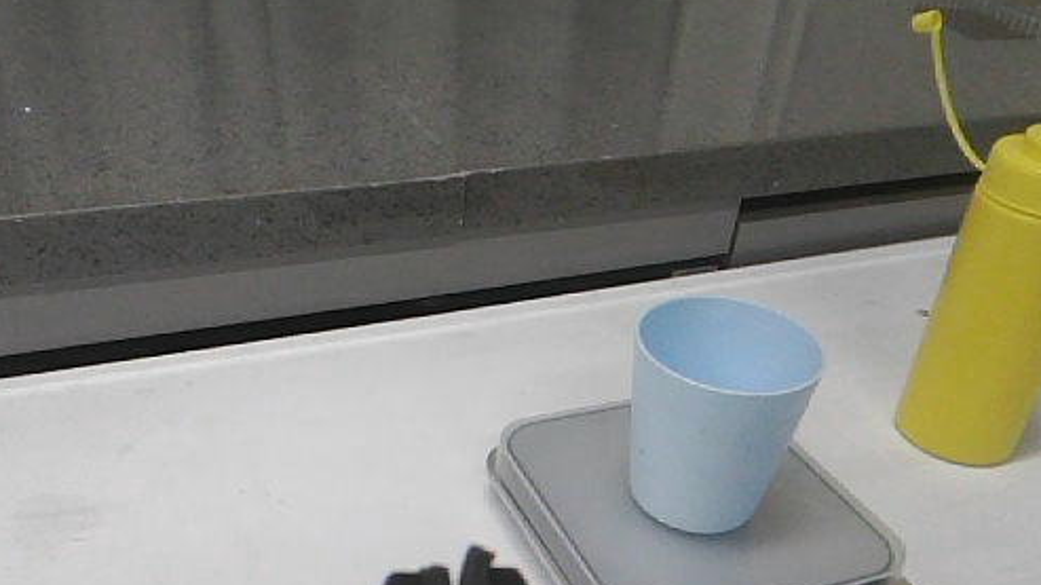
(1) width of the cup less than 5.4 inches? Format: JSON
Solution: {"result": true}
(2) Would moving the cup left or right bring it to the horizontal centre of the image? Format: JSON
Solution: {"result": "left"}
